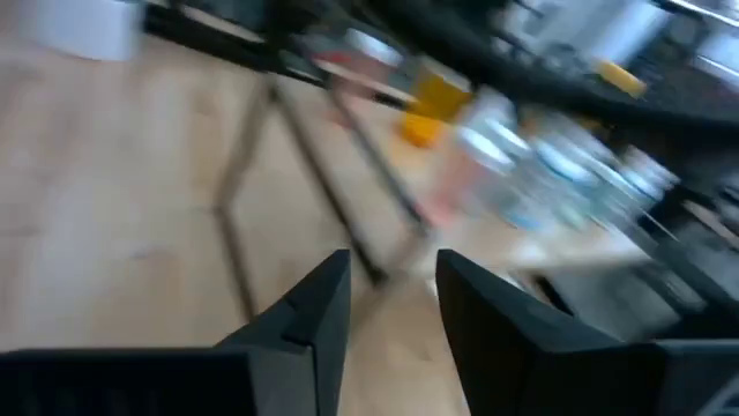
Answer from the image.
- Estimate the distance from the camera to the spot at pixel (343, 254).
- 10.1 cm, roughly.
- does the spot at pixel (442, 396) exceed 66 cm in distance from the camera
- nope
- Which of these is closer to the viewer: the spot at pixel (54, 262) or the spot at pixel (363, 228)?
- Closer: the spot at pixel (363, 228)
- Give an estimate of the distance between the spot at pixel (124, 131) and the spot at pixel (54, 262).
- I'd say 17.7 cm.
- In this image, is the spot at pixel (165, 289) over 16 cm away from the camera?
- yep
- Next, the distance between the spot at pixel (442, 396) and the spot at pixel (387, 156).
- Estimated: 21.6 cm.
